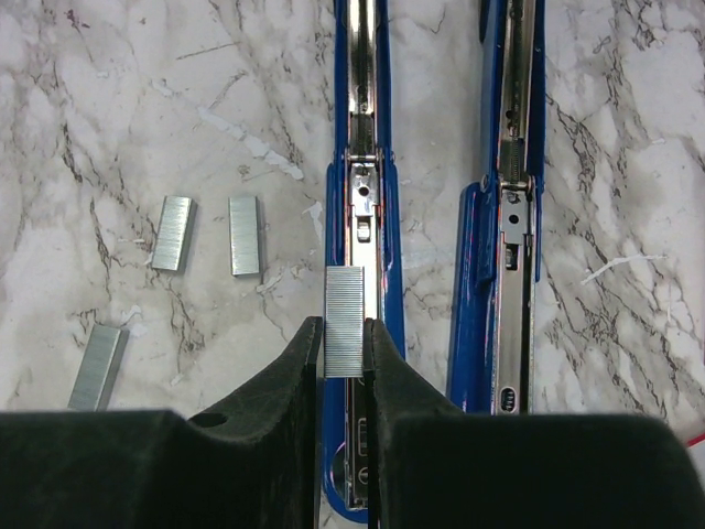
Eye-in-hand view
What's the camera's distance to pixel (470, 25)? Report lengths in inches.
9.3 in
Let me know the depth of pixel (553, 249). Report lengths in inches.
8.5 in
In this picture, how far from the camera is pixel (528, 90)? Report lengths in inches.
7.9 in
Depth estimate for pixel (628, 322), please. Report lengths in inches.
8.2 in
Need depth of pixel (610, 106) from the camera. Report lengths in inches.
8.9 in
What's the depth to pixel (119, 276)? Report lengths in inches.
8.5 in
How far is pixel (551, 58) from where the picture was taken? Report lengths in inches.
9.1 in
